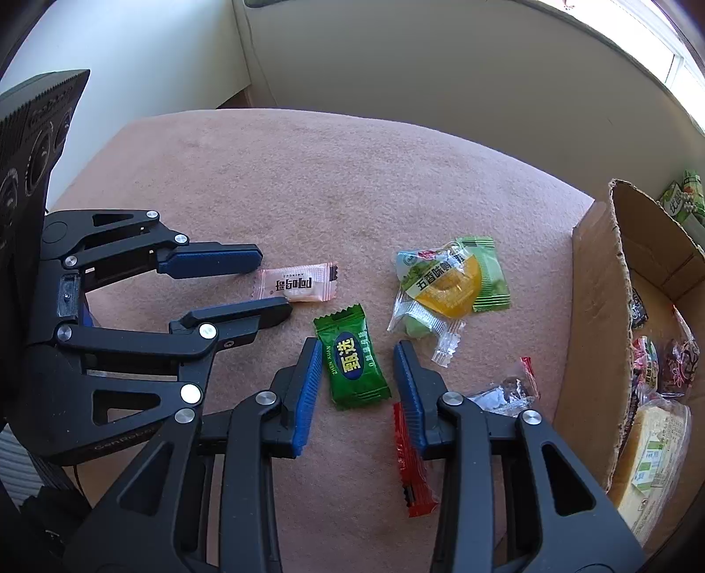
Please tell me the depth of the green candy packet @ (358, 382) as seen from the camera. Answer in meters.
0.114 meters
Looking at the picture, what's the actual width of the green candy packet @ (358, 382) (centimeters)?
2.2 centimeters
